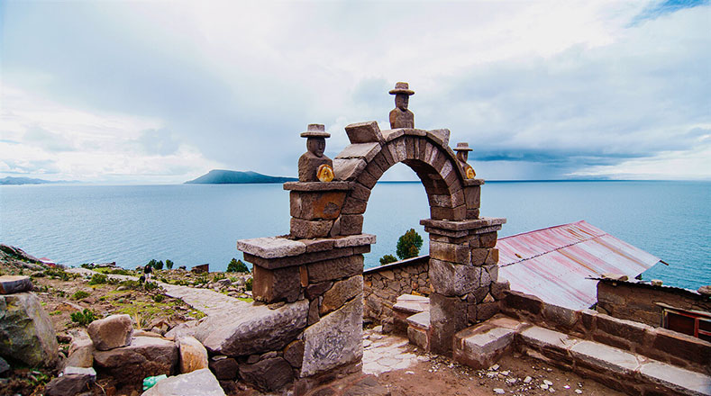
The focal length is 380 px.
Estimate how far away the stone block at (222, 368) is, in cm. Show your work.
Endpoints: (209, 367), (238, 367)
Physical span: about 28.4 cm
Span in the image = 238 - 209 = 29 px
Depth = focal length * physical span / span in the image = 380 * 28.4 / 29 = 372.1 cm
